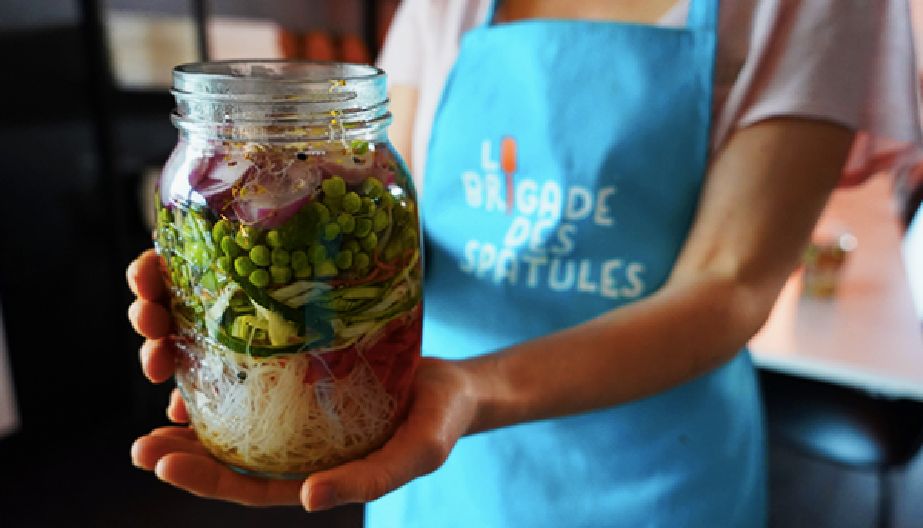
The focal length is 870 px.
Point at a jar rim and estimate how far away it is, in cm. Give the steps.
Pixel: (279, 97)
Endpoints: (171, 93), (388, 100)
Size in the image = sqrt((388 - 171)^2 + (100 - 93)^2) = 217 px
Physical size: about 8.5 cm
Distance from the camera = focal length * physical size / size in the image = 870 * 8.5 / 217 = 34.1 cm
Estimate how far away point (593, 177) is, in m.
0.498
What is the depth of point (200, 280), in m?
0.345
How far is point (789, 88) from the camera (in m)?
0.438
